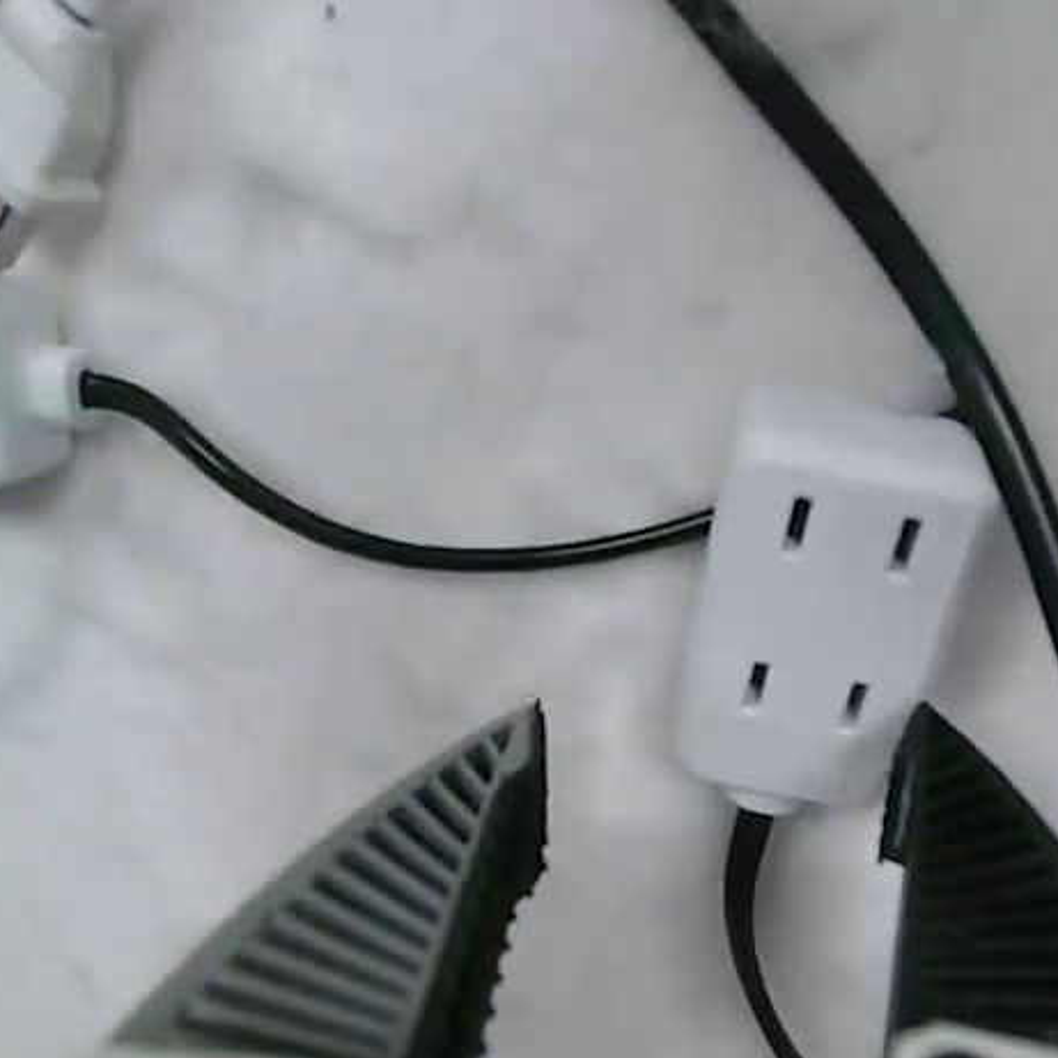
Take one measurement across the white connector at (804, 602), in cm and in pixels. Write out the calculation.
Real span ≈ 2.9 cm
Edges: (708, 575), (943, 641)
Span in pixels = √((943 - 708)² + (641 - 575)²) = 244 px
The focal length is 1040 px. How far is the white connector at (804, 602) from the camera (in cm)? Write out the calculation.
Distance from the camera = focal length · real span / span in pixels = 1040 · 2.9 / 244 = 12.4 cm
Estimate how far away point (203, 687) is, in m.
0.163
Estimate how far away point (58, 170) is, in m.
0.134
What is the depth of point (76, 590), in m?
0.160
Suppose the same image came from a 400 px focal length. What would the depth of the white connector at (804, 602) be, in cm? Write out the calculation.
Distance from the camera = focal length · real span / span in pixels = 400 · 2.9 / 244 = 4.8 cm
